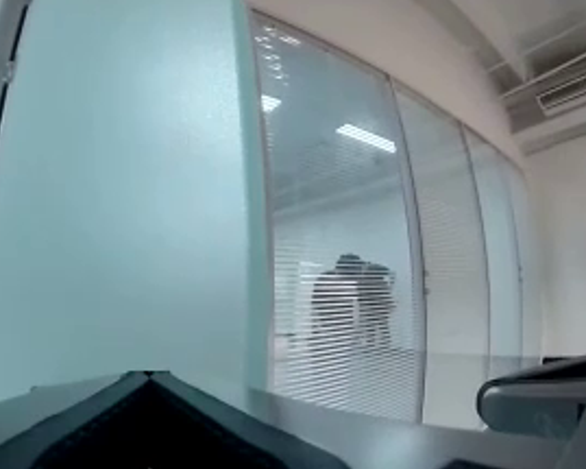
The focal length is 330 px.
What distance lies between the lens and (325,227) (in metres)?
1.405

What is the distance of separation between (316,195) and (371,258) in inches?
16.24

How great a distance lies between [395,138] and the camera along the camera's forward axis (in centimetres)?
190.6

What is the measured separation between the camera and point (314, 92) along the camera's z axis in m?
1.518

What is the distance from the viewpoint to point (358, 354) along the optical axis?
146.3cm

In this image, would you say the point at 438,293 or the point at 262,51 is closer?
the point at 262,51

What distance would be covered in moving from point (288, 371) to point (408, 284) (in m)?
0.852

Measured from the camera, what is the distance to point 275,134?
4.252 feet

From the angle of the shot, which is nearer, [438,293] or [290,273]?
[290,273]

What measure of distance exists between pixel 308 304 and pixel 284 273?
0.162 m

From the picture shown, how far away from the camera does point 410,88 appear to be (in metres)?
2.198

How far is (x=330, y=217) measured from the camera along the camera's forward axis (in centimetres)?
143.4

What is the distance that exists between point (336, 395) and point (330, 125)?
1145mm

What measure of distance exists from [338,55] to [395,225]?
0.914 m

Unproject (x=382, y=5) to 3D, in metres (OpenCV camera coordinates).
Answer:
(0.778, -1.612, 2.270)

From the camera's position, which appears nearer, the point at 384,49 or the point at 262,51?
the point at 262,51

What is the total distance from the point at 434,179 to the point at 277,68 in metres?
1.249

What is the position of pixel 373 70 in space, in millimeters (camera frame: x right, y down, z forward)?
(517, -919, 1916)

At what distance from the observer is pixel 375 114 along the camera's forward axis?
71.96 inches

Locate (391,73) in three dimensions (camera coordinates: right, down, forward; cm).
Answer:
(66.0, -96.4, 205.2)

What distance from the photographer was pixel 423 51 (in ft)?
8.371
